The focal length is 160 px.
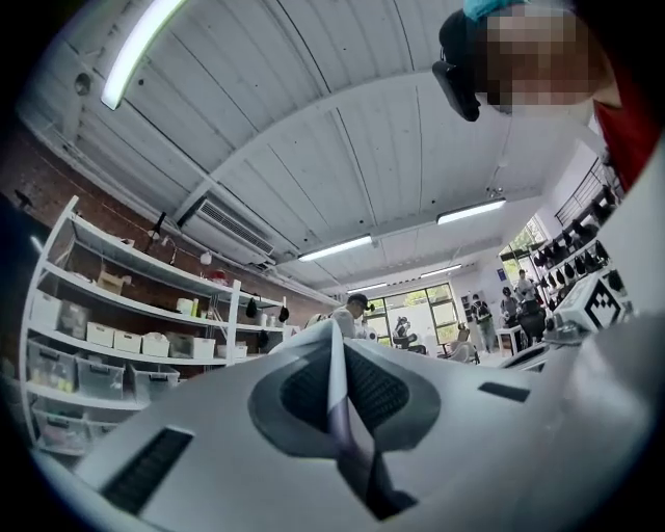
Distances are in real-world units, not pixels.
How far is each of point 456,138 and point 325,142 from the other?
4.656 feet

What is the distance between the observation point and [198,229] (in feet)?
5.269

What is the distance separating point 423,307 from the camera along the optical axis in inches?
197.61

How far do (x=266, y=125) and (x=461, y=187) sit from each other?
8.342 feet

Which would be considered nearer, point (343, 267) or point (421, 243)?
point (421, 243)

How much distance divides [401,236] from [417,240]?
460mm

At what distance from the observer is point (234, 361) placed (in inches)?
56.69

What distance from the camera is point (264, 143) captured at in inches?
41.13

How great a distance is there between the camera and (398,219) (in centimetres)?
238.4

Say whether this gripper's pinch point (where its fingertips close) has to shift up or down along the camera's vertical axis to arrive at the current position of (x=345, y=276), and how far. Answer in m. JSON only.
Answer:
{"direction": "down", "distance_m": 0.334}

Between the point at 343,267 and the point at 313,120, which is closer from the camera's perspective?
the point at 313,120

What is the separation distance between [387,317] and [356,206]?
450.3 cm

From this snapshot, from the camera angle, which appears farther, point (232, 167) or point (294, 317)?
point (294, 317)

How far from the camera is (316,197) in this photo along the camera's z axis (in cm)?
190.1

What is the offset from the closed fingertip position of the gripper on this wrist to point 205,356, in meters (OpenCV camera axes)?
(-1.353, 0.896, 1.045)

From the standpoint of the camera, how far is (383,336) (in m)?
5.119

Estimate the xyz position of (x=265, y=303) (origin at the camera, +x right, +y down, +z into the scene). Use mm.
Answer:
(-1150, 644, 2298)

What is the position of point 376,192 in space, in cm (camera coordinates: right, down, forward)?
(49.8, -91.9, 189.9)

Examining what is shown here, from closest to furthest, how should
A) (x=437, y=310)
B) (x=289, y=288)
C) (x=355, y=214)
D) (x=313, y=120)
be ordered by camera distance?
(x=313, y=120) → (x=355, y=214) → (x=289, y=288) → (x=437, y=310)

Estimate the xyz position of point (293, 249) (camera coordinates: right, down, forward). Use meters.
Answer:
(-0.766, -0.231, 2.612)

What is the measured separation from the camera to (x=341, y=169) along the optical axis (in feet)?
5.182

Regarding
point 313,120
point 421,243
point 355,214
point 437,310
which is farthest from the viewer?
point 437,310

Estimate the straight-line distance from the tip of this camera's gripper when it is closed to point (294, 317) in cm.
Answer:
394.4

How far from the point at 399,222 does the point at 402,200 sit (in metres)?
0.413

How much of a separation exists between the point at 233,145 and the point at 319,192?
1083 millimetres

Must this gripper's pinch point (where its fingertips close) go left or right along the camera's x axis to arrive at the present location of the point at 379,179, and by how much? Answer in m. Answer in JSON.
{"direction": "right", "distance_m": 0.491}

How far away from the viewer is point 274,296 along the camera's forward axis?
323.9 centimetres
